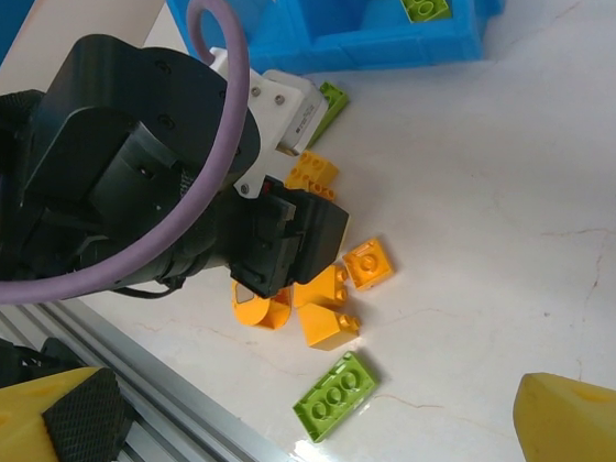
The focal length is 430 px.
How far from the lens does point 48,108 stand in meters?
0.149

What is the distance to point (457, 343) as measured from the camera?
0.954 ft

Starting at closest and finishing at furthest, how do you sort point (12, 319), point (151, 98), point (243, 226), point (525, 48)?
point (151, 98), point (243, 226), point (525, 48), point (12, 319)

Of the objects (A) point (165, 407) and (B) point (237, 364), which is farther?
(A) point (165, 407)

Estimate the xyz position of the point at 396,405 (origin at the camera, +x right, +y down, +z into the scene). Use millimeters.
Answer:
(62, 122, 299)

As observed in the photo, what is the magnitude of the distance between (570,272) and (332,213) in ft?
0.506

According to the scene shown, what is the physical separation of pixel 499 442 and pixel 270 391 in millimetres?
177

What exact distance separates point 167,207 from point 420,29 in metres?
0.257

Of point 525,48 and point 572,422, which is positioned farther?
point 525,48

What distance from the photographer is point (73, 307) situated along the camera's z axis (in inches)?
21.92

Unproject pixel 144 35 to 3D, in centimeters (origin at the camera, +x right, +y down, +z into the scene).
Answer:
(-29.1, -34.7, 76.8)

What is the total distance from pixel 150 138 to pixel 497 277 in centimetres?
24.3

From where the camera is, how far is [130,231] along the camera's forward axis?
17.0cm

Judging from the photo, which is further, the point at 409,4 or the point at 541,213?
the point at 409,4

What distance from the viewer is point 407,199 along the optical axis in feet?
1.135

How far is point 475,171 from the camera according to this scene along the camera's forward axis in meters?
0.324

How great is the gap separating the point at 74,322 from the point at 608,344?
559 mm

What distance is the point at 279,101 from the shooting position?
251mm

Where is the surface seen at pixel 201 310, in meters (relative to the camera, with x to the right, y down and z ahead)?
(-0.105, 0.079, 0.427)

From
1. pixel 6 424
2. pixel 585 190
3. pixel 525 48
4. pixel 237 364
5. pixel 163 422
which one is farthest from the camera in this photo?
pixel 163 422

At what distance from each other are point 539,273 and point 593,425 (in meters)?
0.235

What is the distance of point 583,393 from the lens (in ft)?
0.259

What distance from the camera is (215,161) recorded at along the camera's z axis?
13.3 cm
